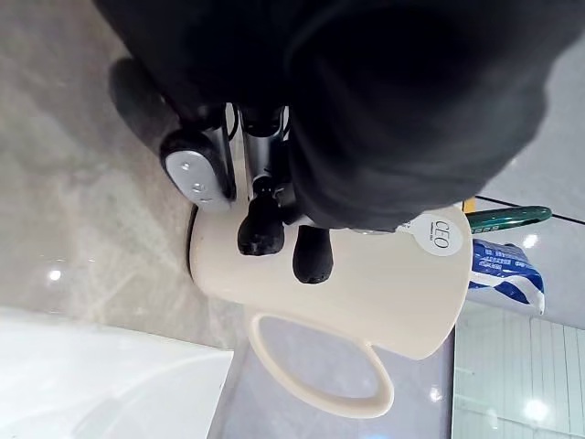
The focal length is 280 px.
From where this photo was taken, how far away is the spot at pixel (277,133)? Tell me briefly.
The camera sees the spot at pixel (277,133) at a depth of 8.9 cm.
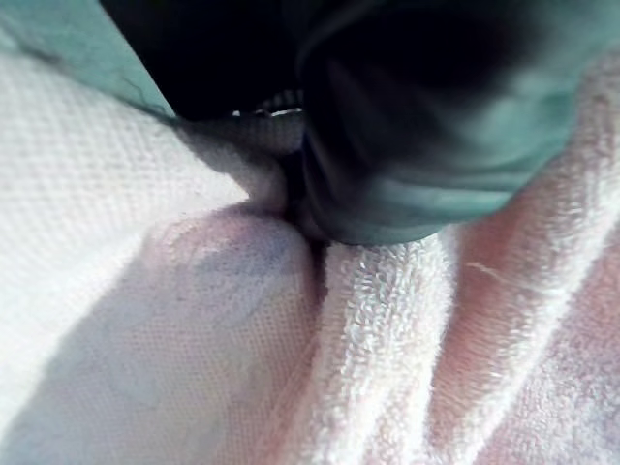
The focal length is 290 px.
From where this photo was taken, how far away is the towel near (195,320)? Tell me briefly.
The camera sees the towel near (195,320) at a depth of 7.7 cm.
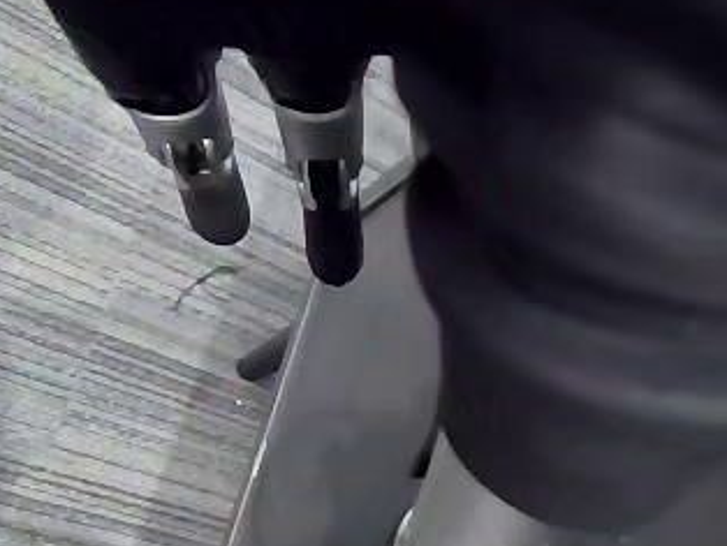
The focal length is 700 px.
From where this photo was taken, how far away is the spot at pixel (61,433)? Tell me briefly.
The camera sees the spot at pixel (61,433) at a depth of 58.1 cm.
